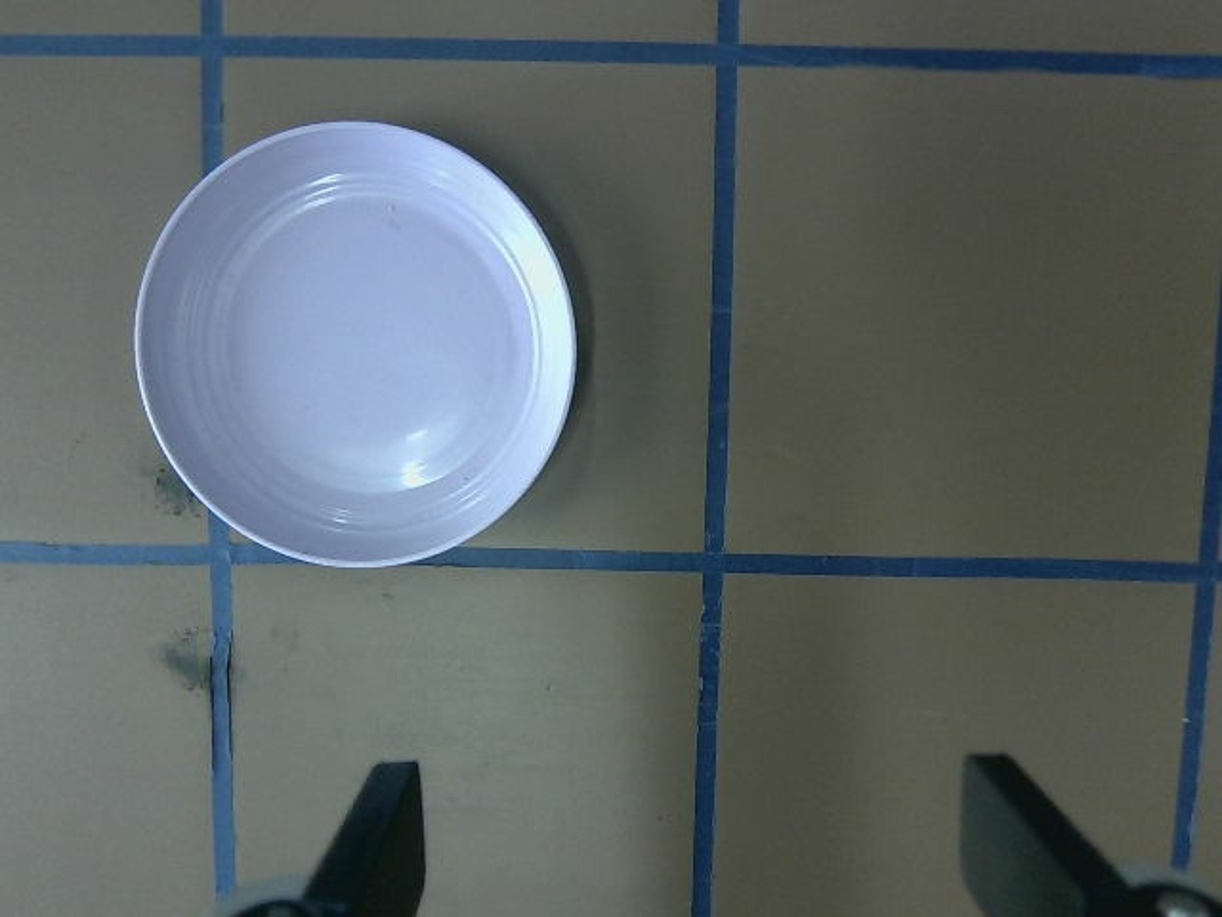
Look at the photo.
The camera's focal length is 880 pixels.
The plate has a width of 20 centimetres.
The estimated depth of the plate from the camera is 42 centimetres.
